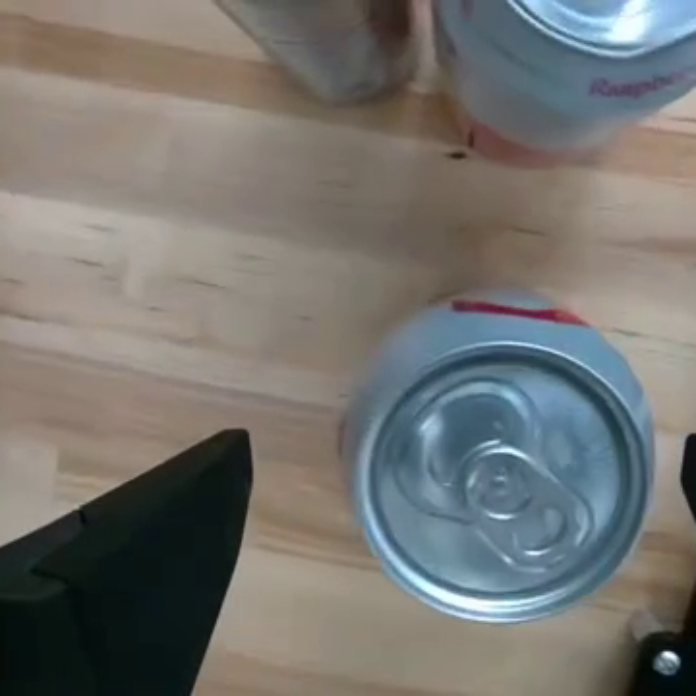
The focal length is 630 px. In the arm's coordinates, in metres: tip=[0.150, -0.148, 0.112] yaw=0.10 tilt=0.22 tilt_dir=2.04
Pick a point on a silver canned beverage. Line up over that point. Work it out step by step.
Silver canned beverage: at (499, 422)
Where the gripper would land: (484, 450)
Offset right in the image ≈ 0.002 m
Offset up in the image ≈ 0.005 m
Image right, in the arm's axes = (cos(yaw), sin(yaw)) = (cos(0.10), sin(0.10)) = (0.995, 0.100)
Image up, in the arm's axes = (-sin(yaw), cos(yaw)) = (-0.100, 0.995)
Move = offset right * image right + offset up * image up = 0.002 * (0.995, 0.100) + 0.005 * (-0.100, 0.995) = (0.001, 0.005) m
Goal = tip + move = (0.150, -0.148) + (0.001, 0.005) = (0.151, -0.143) m
Distance to move = sqrt(0.001^2 + 0.005^2) = 0.005 m
Lined up before moving (within 0.02 m)? 0.005 < 0.02, so yes
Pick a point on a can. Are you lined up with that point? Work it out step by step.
Can: at (341, 41)
Where the gripper would land: (484, 450)
Offset right in the image ≈ -0.036 m
Offset up in the image ≈ 0.087 m
Image right, in the arm's axes = (cos(yaw), sin(yaw)) = (cos(0.10), sin(0.10)) = (0.995, 0.100)
Image up, in the arm's axes = (-sin(yaw), cos(yaw)) = (-0.100, 0.995)
Move = offset right * image right + offset up * image up = -0.036 * (0.995, 0.100) + 0.087 * (-0.100, 0.995) = (-0.045, 0.083) m
Goal = tip + move = (0.150, -0.148) + (-0.045, 0.083) = (0.105, -0.065) m
Distance to move = sqrt((-0.045)^2 + 0.083^2) = 0.094 m
Lined up (within 0.02 m)? 0.094 >= 0.02, so no
